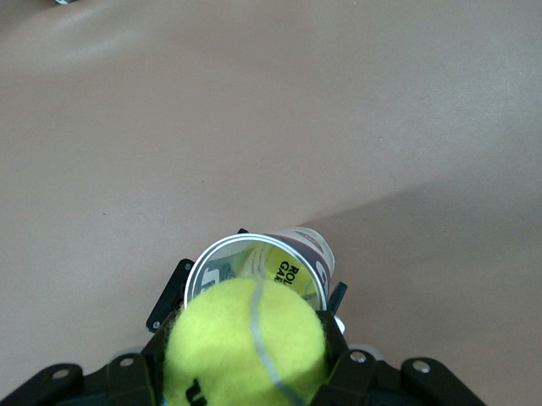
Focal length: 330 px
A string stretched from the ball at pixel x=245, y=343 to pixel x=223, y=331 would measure 9 millimeters.
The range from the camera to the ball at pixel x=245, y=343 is 121 millimeters.
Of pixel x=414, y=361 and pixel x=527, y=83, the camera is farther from pixel x=527, y=83.
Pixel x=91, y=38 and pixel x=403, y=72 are 371 millimeters apart.
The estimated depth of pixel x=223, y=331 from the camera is 123 millimeters.
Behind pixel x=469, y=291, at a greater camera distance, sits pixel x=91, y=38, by 68 millimeters.
